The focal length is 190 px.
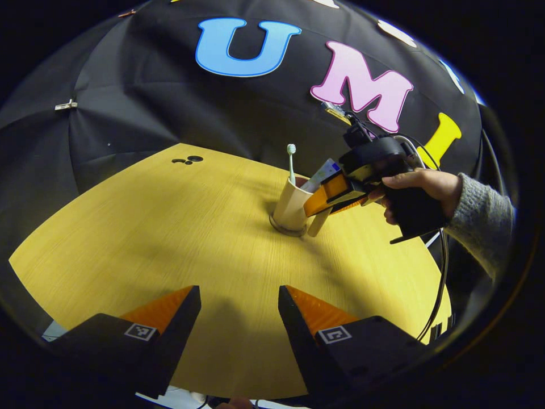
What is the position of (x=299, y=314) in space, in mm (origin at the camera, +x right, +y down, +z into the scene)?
(23, 87, 106)

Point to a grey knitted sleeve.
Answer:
[482, 218]

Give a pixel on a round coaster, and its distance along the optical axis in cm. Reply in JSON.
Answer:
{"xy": [284, 230], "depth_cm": 37.9}

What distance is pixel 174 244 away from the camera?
0.26m

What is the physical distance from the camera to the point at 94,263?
155mm

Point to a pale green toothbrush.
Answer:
[291, 163]

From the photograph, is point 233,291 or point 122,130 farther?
point 122,130

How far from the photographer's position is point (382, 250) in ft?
1.46

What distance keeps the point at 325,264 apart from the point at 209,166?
1.512 feet

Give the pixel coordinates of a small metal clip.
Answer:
[66, 105]

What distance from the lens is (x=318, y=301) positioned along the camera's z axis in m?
0.12

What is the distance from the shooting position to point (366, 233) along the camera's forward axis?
0.49 meters

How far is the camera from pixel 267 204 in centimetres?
46.3

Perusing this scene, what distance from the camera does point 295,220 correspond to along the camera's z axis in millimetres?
371

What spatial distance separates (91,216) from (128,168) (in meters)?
0.24

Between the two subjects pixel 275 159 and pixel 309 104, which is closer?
pixel 309 104

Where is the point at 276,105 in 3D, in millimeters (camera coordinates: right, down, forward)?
(25, -363, 510)

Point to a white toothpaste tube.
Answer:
(324, 173)

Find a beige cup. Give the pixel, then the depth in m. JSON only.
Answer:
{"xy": [290, 205], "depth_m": 0.357}

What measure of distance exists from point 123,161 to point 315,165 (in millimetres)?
737

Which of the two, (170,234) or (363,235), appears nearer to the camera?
(170,234)

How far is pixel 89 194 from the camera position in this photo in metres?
0.25

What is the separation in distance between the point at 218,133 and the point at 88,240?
0.57m
